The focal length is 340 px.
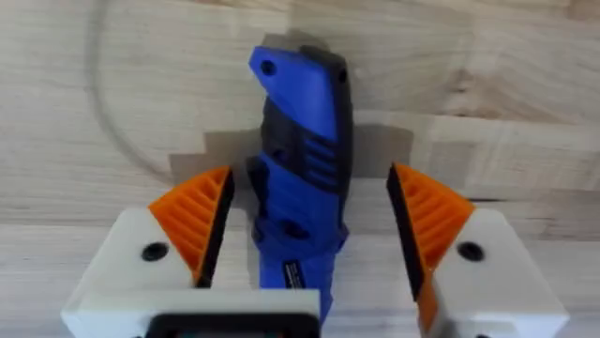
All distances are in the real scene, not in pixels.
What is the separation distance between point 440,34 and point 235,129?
12.0 centimetres

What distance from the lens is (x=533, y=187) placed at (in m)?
0.23

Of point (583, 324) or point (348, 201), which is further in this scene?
point (583, 324)

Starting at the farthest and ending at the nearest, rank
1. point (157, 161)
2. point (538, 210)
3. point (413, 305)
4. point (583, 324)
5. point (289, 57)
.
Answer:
1. point (583, 324)
2. point (413, 305)
3. point (538, 210)
4. point (157, 161)
5. point (289, 57)

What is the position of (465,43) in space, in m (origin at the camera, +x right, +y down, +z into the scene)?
(0.085, -0.064, 0.181)

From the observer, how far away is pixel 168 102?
0.18 metres

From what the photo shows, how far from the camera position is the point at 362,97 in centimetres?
19.1

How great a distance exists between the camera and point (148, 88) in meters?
0.18

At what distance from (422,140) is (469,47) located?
5.6 cm

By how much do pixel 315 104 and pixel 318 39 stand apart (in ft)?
0.14

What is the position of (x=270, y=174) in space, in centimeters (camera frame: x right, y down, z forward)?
(-1.7, 0.5, 17.2)

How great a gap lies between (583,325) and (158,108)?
0.40 metres

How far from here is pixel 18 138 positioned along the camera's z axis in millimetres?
186

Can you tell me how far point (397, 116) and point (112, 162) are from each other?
0.17m

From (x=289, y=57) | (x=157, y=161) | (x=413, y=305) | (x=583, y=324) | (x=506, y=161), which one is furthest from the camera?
(x=583, y=324)

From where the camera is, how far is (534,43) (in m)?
0.18

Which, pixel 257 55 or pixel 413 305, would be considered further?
pixel 413 305

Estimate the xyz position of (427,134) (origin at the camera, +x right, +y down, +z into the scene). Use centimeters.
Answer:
(7.3, -1.7, 20.5)

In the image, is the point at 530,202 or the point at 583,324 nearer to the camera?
the point at 530,202

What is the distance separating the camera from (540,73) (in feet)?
0.63

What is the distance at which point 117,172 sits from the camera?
20.0cm

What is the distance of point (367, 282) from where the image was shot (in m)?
0.26
